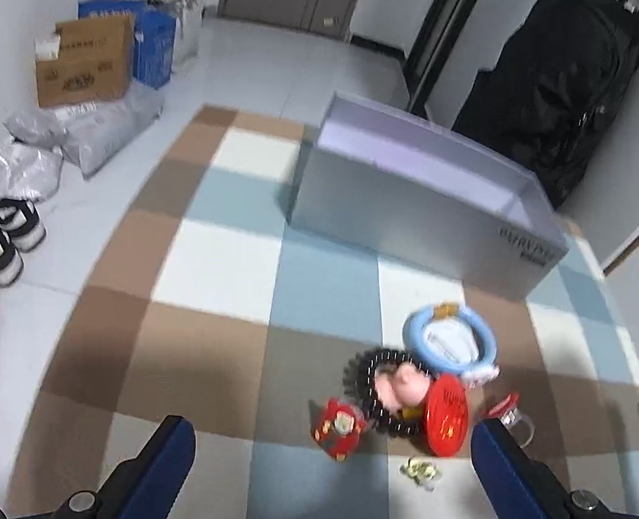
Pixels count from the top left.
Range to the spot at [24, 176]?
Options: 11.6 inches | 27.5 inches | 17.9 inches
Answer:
27.5 inches
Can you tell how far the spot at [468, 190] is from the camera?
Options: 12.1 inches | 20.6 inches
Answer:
12.1 inches
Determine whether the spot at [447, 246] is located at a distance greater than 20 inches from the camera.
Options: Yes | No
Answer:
No
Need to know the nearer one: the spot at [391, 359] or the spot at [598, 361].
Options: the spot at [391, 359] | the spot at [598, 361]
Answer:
the spot at [391, 359]
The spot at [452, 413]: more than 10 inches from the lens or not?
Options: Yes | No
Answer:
No
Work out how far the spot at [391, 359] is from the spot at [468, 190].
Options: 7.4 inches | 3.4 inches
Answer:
7.4 inches
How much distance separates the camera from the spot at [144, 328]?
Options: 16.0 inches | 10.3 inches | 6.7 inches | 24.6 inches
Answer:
6.7 inches
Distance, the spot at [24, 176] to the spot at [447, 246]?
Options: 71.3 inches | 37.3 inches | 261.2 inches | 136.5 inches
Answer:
37.3 inches
